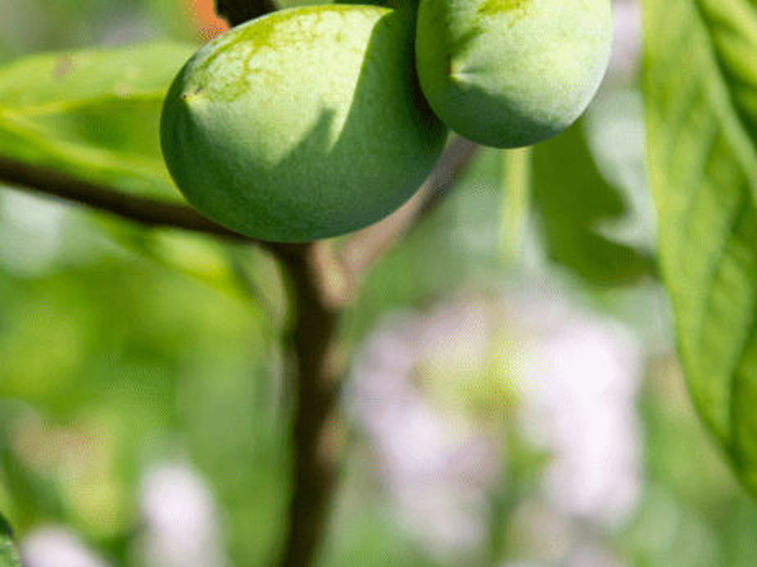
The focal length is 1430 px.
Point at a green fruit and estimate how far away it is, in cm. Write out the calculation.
Position in the image: (302, 123)
Endpoints: (164, 159), (420, 94)
Size in the image = sqrt((420 - 164)^2 + (159 - 94)^2) = 264 px
Actual size: about 5.1 cm
Depth = focal length * actual size / size in the image = 1430 * 5.1 / 264 = 27.6 cm
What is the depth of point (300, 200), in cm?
28.0
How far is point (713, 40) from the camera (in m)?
0.38
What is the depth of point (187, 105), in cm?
27.4
